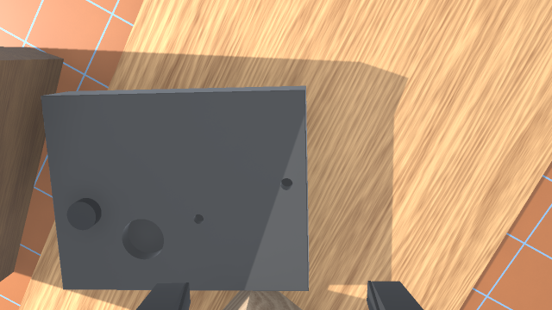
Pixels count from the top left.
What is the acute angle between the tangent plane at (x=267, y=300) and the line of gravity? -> approximately 0 degrees
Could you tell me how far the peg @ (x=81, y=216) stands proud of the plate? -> approximately 8mm
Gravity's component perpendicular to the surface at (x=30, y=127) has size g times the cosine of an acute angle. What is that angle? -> approximately 90 degrees
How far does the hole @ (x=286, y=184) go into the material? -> approximately 8mm
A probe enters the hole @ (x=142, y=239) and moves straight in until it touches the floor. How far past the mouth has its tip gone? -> approximately 10mm
